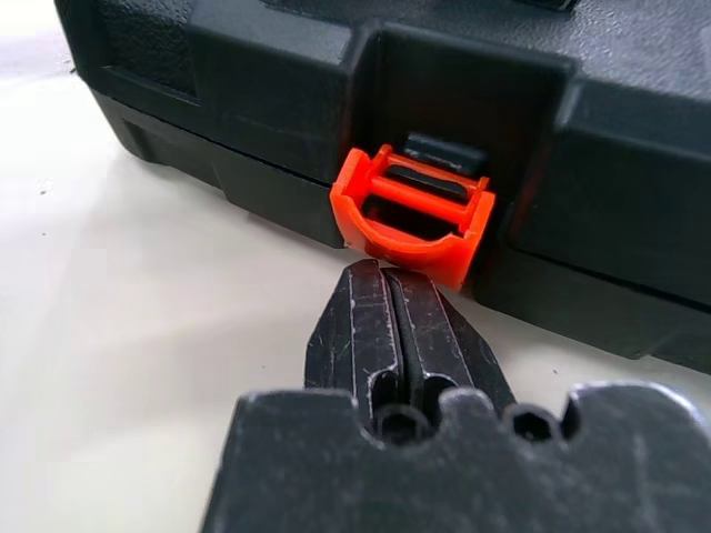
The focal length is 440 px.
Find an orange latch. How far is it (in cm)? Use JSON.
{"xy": [416, 215], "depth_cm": 8.5}
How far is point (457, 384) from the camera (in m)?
0.06
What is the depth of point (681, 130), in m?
0.06
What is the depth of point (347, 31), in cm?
7.9
